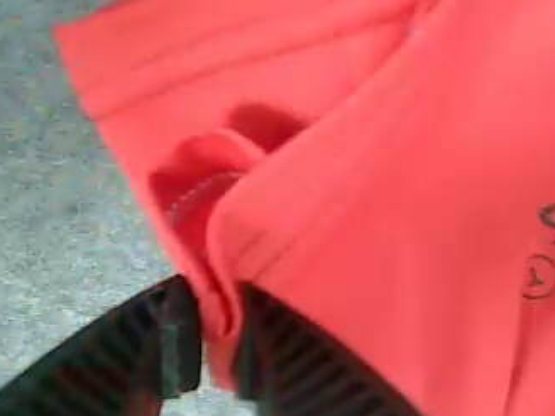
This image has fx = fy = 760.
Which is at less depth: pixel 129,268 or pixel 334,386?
pixel 334,386
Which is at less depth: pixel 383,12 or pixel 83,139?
pixel 383,12
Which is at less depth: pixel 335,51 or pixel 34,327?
pixel 335,51
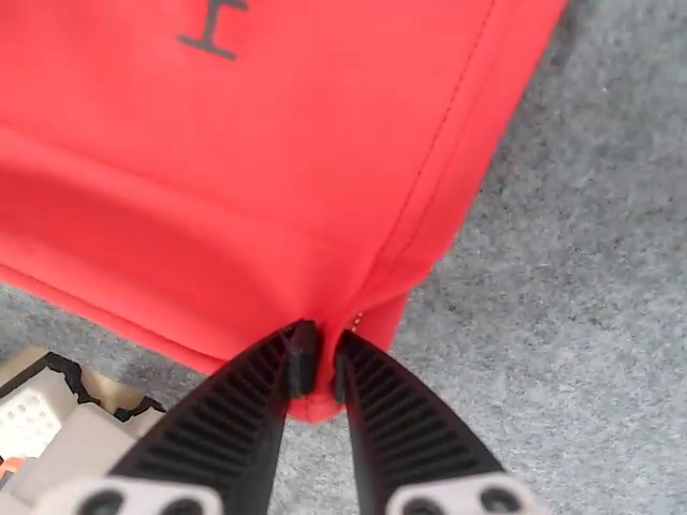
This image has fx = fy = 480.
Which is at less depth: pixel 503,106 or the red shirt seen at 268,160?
pixel 503,106
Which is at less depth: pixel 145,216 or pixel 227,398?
pixel 227,398
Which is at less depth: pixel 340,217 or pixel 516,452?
pixel 340,217
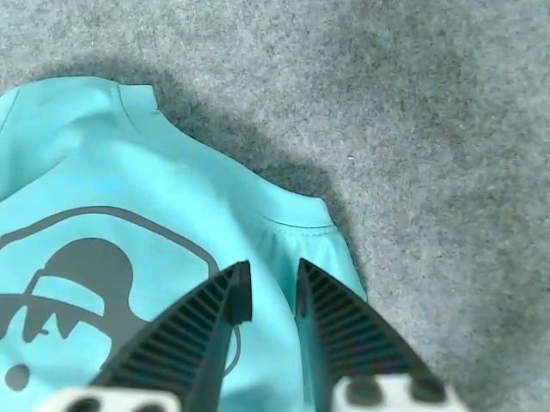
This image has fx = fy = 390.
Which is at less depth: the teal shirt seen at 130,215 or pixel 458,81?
teal shirt seen at 130,215
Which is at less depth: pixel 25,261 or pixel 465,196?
pixel 25,261
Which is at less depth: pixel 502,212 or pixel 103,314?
pixel 103,314
